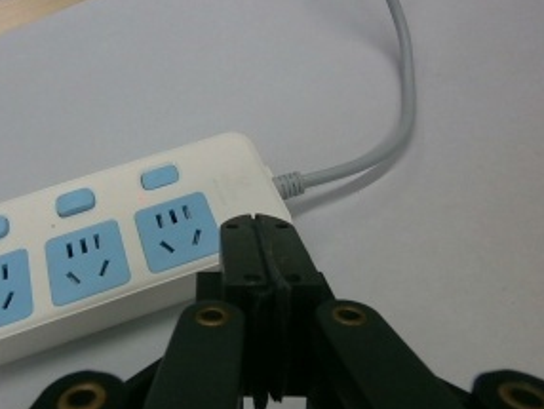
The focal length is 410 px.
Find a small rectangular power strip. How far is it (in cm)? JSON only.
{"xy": [50, 265], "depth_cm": 18.1}
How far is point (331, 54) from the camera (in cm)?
29.3
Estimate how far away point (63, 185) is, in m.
0.21
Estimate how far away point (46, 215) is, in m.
0.20
